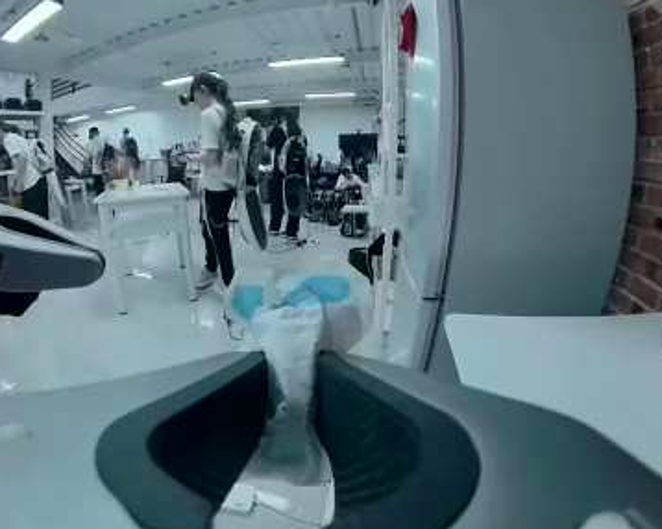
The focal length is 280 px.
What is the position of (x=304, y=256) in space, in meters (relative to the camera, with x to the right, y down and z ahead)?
(-0.270, -0.081, 2.833)

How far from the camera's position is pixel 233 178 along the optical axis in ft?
5.19

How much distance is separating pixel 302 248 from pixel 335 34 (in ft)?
10.38

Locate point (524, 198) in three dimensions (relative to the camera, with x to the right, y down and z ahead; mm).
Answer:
(434, -130, 558)

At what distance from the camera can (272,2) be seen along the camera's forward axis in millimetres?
2232

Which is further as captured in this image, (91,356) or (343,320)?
(91,356)

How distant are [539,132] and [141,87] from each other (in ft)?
14.97

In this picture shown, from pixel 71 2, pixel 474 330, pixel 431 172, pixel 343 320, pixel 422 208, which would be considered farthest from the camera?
pixel 71 2

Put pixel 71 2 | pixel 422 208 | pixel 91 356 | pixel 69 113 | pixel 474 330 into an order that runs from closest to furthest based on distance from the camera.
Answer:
pixel 474 330 < pixel 422 208 < pixel 91 356 < pixel 71 2 < pixel 69 113

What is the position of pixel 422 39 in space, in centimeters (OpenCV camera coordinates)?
(24.7, -54.2, 54.8)

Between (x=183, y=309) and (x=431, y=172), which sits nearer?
(x=431, y=172)

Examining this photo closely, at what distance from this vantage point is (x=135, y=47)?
252.3 centimetres

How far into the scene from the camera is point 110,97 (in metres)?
2.87

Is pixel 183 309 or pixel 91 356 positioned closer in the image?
pixel 91 356

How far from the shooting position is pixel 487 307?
0.67 metres

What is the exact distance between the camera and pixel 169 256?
2.53 metres

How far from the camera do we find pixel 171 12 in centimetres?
215.0

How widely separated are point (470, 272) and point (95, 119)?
5.09 metres

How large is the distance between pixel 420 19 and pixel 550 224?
590mm

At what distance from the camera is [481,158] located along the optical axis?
53.9cm

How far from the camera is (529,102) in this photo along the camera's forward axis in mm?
478

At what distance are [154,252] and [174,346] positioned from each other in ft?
5.47

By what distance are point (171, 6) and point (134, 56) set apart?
1.16m
